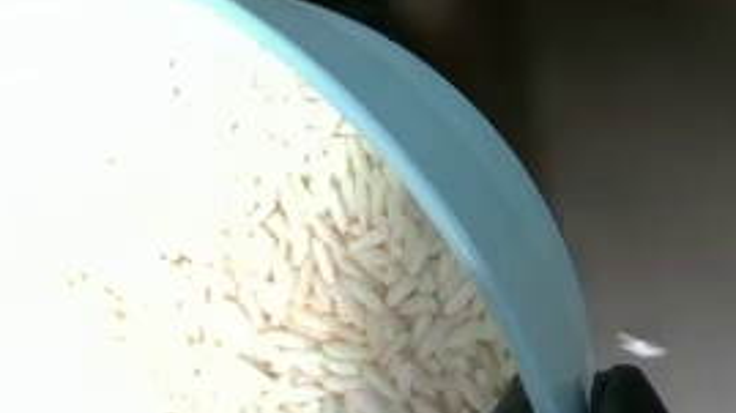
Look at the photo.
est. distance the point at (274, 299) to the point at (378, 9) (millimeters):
125
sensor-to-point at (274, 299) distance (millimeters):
120
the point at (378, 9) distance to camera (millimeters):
228
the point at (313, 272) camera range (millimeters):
118
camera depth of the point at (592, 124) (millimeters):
210
